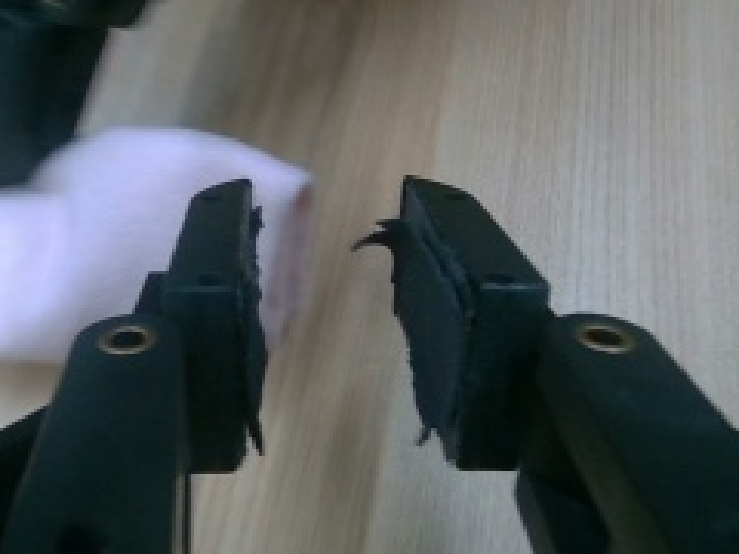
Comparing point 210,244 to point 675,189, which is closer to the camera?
point 210,244

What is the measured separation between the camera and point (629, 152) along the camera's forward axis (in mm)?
162

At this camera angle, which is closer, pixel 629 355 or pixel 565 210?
pixel 629 355

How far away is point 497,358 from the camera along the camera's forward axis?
7.9 centimetres

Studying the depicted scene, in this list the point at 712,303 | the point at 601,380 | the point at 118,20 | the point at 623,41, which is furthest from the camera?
the point at 623,41

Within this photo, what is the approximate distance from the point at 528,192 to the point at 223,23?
0.092 meters

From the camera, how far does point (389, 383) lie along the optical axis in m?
0.139

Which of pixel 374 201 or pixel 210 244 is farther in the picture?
pixel 374 201

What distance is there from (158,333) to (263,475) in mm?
70

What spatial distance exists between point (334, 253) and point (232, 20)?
0.249 feet

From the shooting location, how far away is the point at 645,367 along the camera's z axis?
0.070 m

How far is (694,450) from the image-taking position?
60 mm

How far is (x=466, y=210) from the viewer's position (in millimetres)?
93

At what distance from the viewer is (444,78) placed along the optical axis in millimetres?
169

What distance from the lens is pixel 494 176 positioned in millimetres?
158

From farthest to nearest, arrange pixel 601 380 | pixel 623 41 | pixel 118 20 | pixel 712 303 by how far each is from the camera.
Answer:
pixel 623 41, pixel 712 303, pixel 118 20, pixel 601 380

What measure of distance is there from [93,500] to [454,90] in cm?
14.0

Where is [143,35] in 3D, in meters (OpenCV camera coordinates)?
(-0.062, -0.066, 0.173)

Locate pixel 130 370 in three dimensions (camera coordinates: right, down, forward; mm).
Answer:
(-24, 9, 64)

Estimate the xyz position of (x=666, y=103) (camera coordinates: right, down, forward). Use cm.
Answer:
(7.0, -4.2, 16.8)

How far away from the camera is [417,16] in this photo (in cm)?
17.7

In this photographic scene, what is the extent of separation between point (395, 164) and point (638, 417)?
0.105 m

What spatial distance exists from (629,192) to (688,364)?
40 mm
